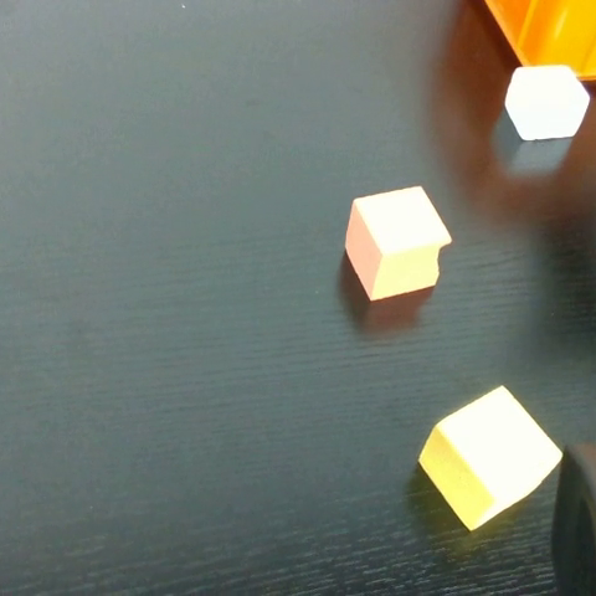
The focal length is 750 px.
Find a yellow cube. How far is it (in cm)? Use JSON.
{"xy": [489, 456], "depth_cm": 29.3}
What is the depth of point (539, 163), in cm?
45.6
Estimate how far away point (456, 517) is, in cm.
31.5
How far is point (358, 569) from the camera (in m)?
0.299
